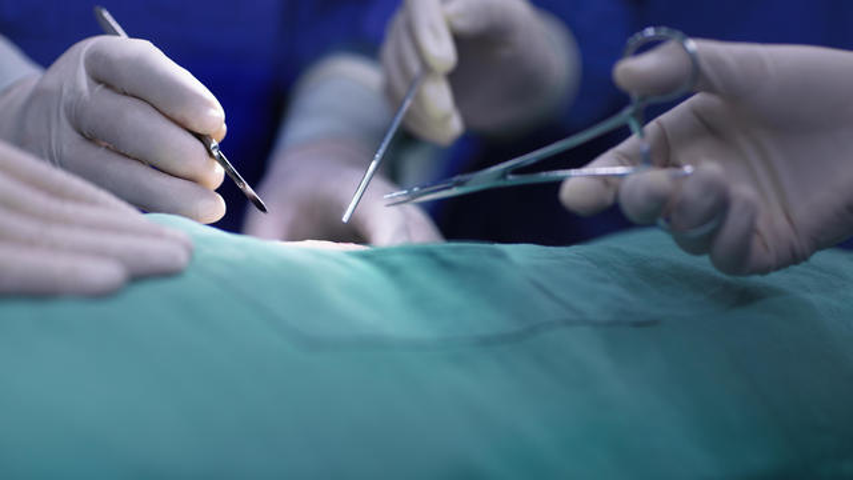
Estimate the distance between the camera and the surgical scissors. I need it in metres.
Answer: 0.379
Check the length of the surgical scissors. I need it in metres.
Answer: 0.150
